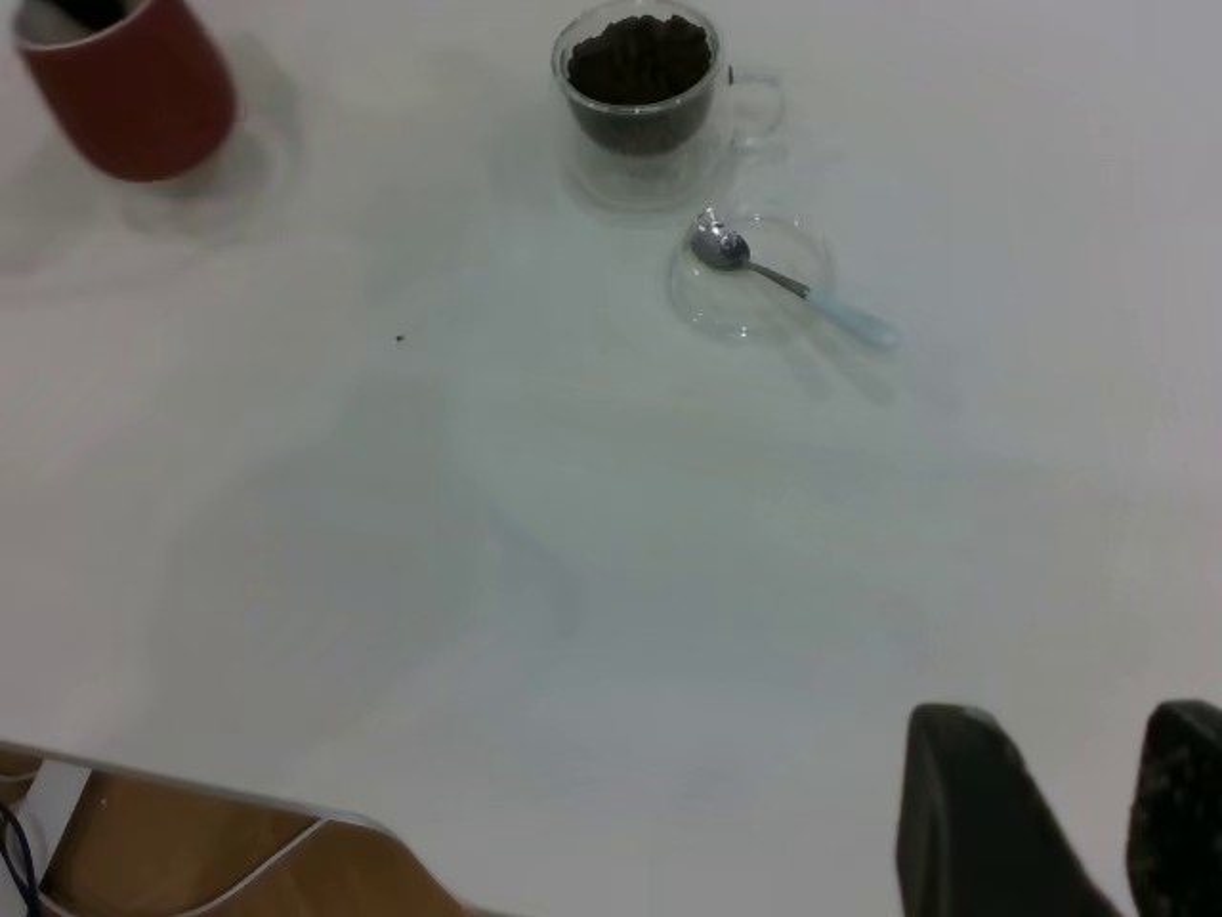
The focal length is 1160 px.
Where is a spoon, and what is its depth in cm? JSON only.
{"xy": [718, 247], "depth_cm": 59.6}
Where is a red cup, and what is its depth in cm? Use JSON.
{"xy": [142, 96], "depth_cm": 58.0}
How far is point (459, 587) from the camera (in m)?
0.514
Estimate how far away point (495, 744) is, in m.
0.475
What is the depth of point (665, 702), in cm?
47.8
